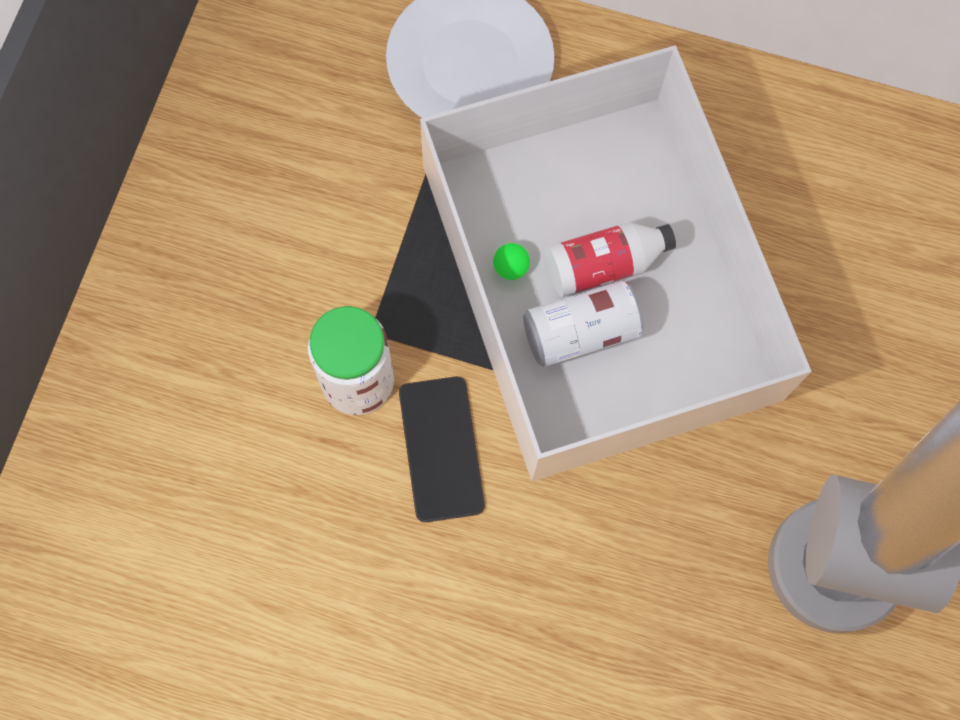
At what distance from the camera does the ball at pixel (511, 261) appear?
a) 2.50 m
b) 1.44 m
b
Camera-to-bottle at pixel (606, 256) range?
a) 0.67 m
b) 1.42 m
b
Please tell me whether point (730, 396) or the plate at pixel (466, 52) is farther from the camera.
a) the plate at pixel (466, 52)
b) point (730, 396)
a
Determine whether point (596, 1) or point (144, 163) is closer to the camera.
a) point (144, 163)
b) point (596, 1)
a
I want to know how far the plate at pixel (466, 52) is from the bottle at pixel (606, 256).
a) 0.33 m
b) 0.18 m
a
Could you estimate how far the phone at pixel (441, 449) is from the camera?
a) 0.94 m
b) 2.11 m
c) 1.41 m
c
